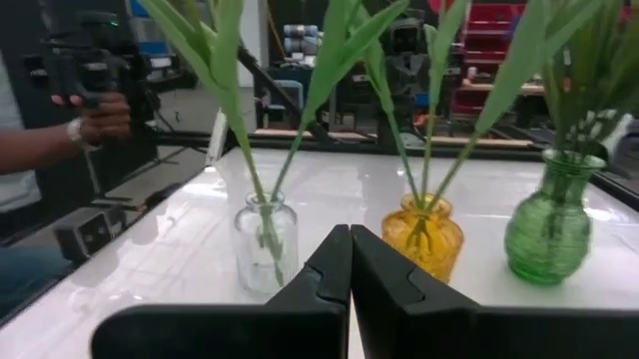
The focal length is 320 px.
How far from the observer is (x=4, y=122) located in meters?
1.733

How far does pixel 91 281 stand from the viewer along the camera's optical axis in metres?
0.324

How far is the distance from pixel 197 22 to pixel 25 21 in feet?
7.904

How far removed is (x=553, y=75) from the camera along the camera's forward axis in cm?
26.4

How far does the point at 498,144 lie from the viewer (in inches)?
29.46

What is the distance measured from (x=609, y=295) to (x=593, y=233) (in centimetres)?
13.5

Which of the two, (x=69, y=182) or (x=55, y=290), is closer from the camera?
(x=55, y=290)

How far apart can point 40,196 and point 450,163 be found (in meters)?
2.368

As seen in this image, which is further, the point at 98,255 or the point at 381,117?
the point at 381,117

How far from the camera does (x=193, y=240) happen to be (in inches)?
15.72

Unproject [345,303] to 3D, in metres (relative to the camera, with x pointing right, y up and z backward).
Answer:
(0.004, -0.021, -0.057)

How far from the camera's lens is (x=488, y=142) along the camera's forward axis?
2.507 feet

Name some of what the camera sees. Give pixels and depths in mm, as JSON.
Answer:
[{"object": "amber vase", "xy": [424, 236], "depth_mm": 273}]

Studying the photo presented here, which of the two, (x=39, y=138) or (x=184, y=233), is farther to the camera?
(x=39, y=138)

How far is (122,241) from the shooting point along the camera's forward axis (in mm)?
390

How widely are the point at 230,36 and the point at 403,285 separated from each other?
180 mm

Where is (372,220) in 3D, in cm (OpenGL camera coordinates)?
(7.3, -5.6, -45.5)

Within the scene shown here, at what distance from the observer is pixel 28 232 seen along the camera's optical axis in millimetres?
1893
